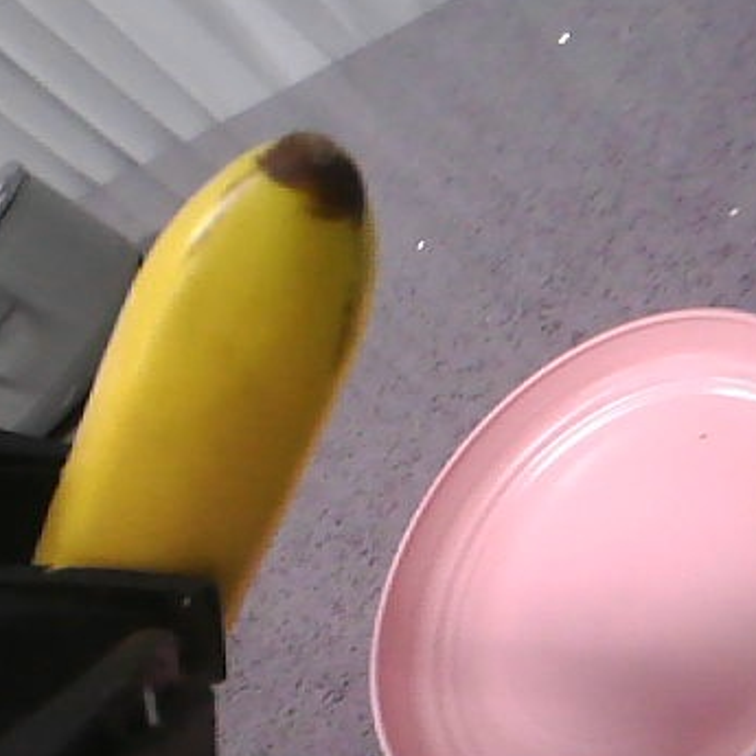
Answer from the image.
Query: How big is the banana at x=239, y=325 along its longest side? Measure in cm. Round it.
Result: Roughly 7 centimeters.
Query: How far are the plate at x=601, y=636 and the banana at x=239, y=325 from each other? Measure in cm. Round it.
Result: Roughly 23 centimeters.
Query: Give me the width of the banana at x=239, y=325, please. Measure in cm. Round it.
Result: Roughly 4 centimeters.
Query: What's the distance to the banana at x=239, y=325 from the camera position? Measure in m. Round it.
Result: Roughly 0.16 meters.
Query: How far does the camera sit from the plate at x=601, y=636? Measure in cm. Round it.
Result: Roughly 36 centimeters.
